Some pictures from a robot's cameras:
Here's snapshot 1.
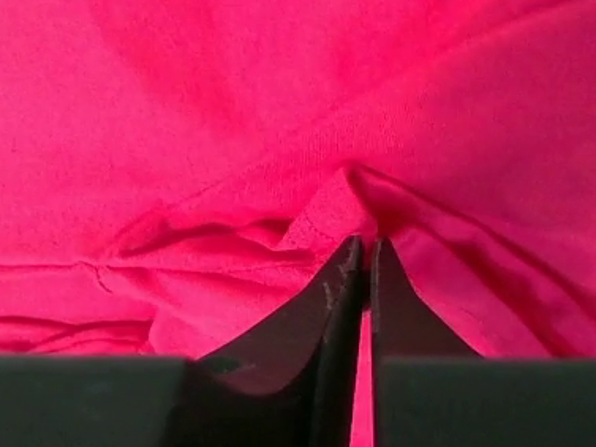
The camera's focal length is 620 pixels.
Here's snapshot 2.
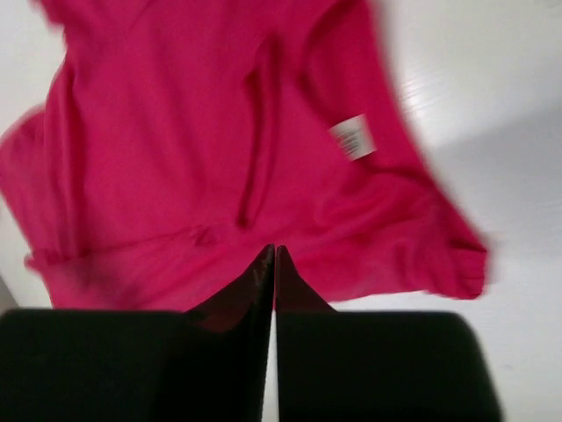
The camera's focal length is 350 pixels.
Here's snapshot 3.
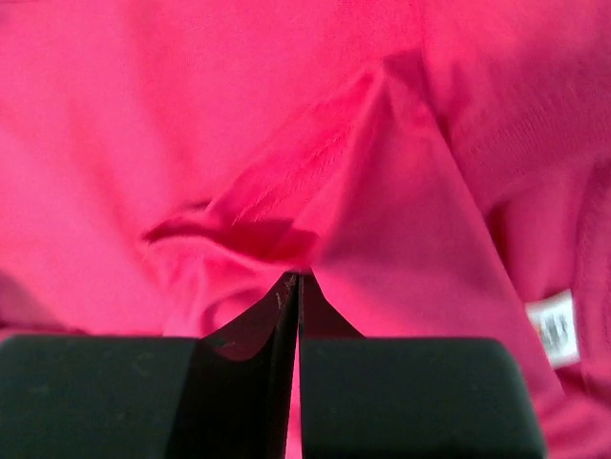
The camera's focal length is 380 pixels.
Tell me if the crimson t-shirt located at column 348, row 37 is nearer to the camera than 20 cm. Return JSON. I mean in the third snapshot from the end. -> {"estimate": true}
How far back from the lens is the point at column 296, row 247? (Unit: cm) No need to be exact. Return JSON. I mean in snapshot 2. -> {"estimate_cm": 27}
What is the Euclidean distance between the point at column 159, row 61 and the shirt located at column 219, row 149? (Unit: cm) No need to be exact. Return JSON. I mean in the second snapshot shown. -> {"estimate_cm": 9}
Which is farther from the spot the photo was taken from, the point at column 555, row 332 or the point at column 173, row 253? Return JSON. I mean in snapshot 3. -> {"estimate": "point at column 173, row 253"}
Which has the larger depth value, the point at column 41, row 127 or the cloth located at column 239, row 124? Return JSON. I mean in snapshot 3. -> {"estimate": "point at column 41, row 127"}
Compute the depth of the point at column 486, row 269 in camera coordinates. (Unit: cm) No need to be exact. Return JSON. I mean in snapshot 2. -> {"estimate_cm": 22}
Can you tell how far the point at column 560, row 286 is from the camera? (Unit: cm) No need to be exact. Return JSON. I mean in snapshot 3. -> {"estimate_cm": 13}
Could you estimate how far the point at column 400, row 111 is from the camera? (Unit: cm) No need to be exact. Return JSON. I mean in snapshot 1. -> {"estimate_cm": 15}
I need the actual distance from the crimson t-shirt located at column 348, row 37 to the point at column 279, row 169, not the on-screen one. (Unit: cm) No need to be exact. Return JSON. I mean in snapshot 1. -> {"estimate_cm": 4}
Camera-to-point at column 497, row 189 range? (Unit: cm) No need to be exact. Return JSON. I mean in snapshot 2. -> {"estimate_cm": 20}
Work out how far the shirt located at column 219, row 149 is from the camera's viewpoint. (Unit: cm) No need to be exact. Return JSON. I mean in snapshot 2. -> {"estimate_cm": 28}
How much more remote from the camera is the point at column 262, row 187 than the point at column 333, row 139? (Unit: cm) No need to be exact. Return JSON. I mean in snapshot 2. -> {"estimate_cm": 4}
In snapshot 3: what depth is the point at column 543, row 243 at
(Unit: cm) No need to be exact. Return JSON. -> {"estimate_cm": 12}
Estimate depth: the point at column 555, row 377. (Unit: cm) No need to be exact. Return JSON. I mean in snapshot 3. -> {"estimate_cm": 14}
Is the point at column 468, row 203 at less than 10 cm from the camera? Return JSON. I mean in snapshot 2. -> {"estimate": false}
